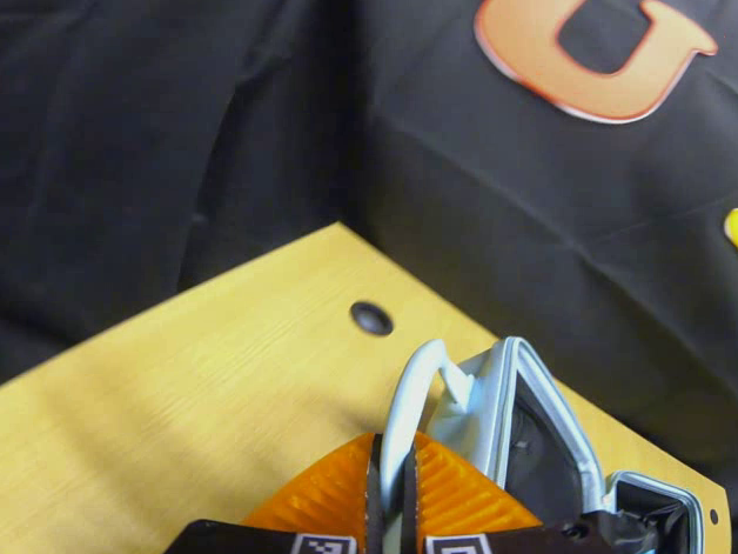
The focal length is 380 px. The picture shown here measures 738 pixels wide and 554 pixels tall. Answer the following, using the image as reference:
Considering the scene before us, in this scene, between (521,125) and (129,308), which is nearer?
(521,125)

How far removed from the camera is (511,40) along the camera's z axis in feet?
1.08

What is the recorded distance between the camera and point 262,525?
7.1 centimetres

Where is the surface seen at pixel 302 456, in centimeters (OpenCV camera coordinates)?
(-4.9, 14.1, 22.8)

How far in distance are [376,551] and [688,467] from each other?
77.8cm

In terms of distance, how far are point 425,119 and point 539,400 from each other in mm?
359

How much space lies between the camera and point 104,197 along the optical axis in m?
0.43

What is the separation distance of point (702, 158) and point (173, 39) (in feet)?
2.17

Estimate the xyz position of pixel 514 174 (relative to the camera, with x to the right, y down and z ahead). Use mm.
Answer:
(165, -135, 392)

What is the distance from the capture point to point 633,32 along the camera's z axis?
0.863 feet

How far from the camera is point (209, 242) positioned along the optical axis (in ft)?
1.94

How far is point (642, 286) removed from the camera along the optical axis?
1.226 feet

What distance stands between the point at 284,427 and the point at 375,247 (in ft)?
1.06

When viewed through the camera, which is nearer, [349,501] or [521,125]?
[349,501]

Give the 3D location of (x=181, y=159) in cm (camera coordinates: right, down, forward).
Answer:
(-26.4, -18.3, 44.9)

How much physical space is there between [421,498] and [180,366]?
0.21m

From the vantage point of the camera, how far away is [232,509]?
173 millimetres

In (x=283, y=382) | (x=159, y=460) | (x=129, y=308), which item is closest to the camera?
(x=159, y=460)

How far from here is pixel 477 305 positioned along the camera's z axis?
1.575 feet

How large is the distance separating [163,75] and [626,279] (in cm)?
65.2

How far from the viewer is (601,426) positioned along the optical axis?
429 millimetres

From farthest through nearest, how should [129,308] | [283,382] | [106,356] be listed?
[129,308] → [283,382] → [106,356]
